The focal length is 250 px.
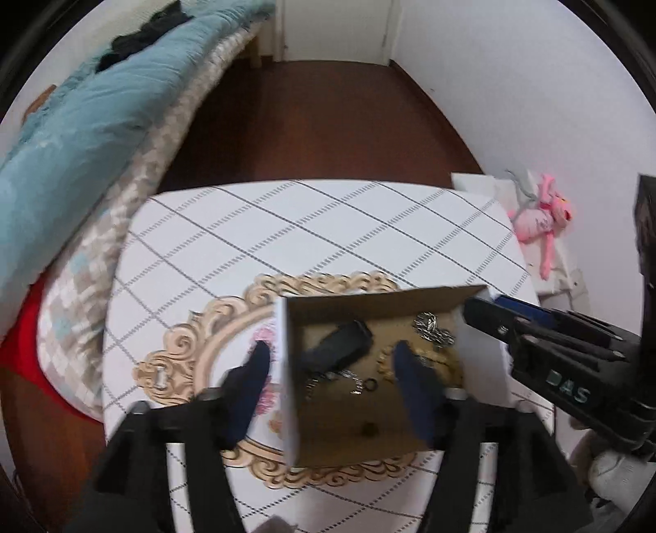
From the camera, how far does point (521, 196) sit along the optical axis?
1.994 ft

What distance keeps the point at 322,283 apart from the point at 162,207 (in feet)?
0.763

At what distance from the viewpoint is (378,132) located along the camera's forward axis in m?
1.023

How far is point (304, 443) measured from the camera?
18.3 centimetres

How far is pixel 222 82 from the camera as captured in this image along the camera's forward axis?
3.896ft

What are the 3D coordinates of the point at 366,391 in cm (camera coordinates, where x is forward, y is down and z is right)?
(20.7, 10.0, 3.2)

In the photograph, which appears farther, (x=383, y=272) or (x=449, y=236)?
(x=449, y=236)

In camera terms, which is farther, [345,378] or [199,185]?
[199,185]

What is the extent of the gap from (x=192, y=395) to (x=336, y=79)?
1.755 m

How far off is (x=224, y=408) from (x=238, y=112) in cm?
137.9

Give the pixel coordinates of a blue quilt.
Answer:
(83, 115)

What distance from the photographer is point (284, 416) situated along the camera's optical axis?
13.5 cm

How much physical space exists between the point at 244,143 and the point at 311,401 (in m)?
1.053

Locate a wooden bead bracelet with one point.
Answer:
[433,365]

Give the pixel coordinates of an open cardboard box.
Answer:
[287, 369]

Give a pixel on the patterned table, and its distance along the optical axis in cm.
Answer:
[328, 228], 27.0 cm

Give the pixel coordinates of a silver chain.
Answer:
[431,327]

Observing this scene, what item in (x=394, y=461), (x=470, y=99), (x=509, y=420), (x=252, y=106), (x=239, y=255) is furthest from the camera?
(x=252, y=106)

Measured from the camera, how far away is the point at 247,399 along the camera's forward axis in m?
0.086

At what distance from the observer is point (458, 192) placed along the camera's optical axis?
0.315m

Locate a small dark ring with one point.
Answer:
(370,386)

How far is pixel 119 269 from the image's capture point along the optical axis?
22.8 centimetres

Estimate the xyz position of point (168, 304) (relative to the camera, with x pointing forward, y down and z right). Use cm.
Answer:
(22.2, 2.6, -16.7)
